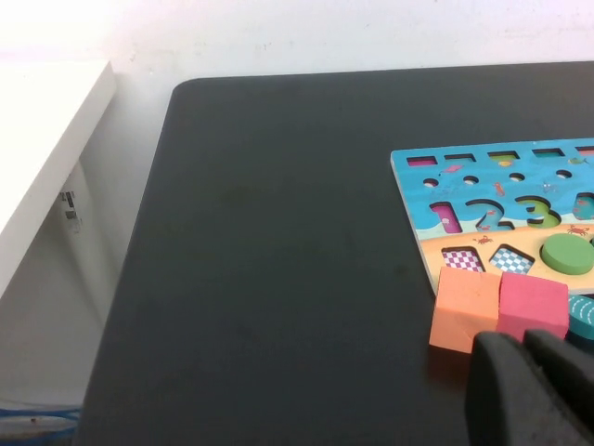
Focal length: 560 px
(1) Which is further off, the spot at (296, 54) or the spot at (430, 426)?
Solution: The spot at (296, 54) lies farther out.
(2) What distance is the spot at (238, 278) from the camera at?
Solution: Roughly 14.8 inches.
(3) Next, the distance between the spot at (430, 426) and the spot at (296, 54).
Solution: Around 18.2 inches, point to point.
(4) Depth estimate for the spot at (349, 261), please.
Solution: That's 15.2 inches.
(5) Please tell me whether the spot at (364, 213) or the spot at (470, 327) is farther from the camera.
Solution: The spot at (364, 213), by depth.
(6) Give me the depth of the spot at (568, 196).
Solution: It's 17.1 inches away.
